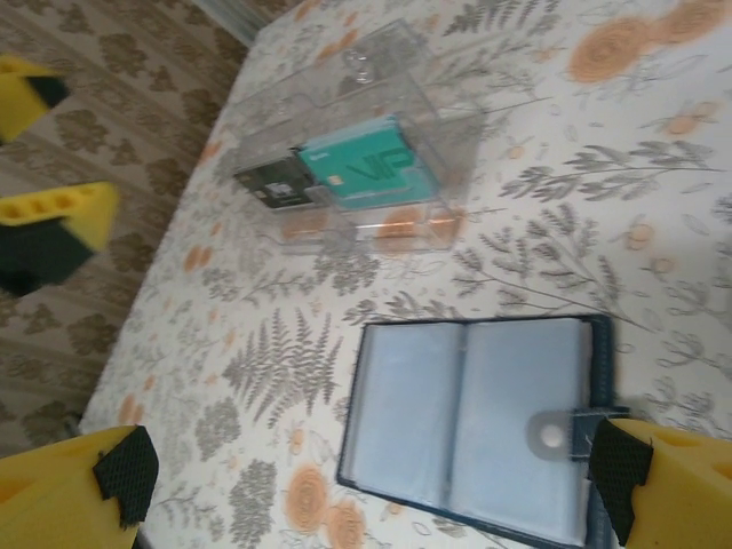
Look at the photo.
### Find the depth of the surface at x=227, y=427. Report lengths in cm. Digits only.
38.5

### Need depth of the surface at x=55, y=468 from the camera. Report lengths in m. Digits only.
0.071

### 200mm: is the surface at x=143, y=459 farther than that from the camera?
nope

